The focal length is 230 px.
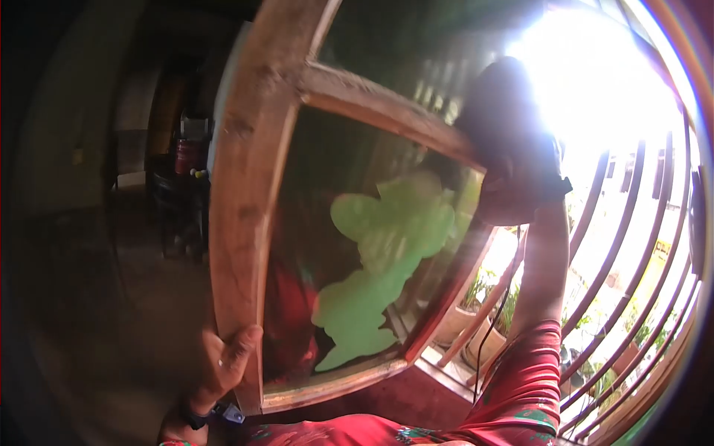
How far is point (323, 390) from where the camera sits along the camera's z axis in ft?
1.21

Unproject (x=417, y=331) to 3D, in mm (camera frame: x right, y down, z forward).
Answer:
(139, 252, 483)

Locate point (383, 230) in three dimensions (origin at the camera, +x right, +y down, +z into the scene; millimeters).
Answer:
(29, 7, 257)

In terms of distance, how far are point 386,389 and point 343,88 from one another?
0.80 m

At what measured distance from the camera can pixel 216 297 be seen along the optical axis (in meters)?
0.16

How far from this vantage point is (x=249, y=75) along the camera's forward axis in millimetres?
103

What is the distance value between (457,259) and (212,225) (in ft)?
1.36

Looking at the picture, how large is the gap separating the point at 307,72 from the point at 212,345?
24.9 centimetres

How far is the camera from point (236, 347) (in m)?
0.18

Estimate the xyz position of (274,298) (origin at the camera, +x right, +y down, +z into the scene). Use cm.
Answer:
(-15.4, 13.7, 39.0)

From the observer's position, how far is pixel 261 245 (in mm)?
162

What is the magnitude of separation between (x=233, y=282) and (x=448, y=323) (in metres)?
0.71

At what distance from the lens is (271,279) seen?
39.5 centimetres

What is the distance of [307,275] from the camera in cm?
46.4

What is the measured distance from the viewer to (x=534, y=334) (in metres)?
0.18

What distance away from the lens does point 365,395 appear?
67.2cm
